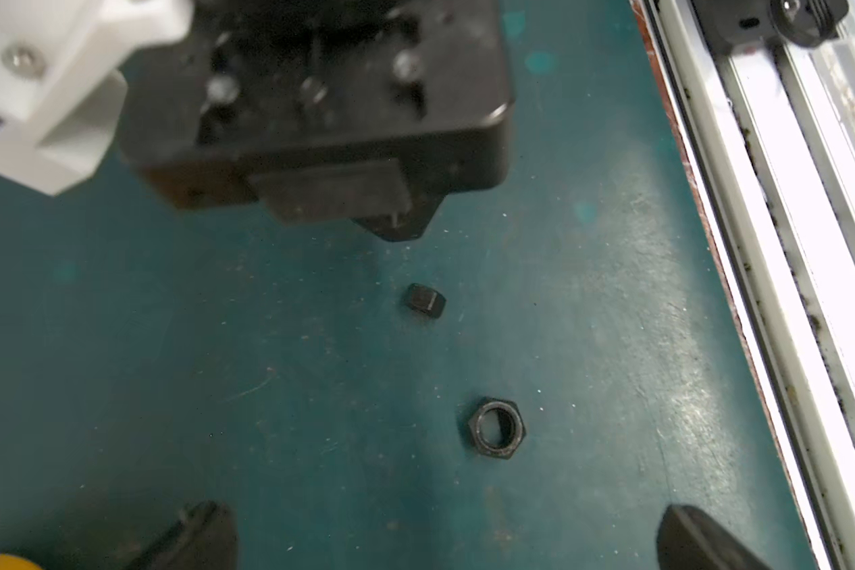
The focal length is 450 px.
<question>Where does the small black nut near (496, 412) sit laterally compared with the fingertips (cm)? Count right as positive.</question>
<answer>2.3</answer>
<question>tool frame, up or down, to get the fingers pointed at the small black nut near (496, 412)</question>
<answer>down</answer>
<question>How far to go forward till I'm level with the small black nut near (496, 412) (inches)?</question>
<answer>3.9</answer>
